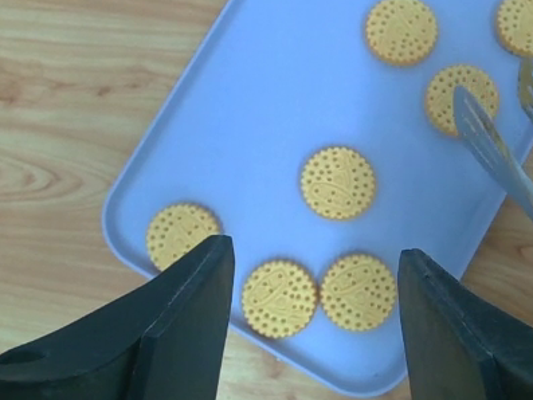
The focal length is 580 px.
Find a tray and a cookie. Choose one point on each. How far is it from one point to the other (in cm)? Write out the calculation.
Tray: pixel (283, 91), depth: about 39.0 cm
Cookie: pixel (403, 20), depth: about 38.9 cm
Offset in the image plane: about 9.3 cm
Depth offset = 39.0 - 38.9 = 0.1 cm
Total distance = sqrt(offset in the image plane^2 + depth offset^2) = sqrt(9.3^2 + 0.1^2) = 9.3 cm
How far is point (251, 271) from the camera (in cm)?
37.3
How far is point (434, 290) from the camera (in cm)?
11.0
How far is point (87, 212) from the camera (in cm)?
38.5
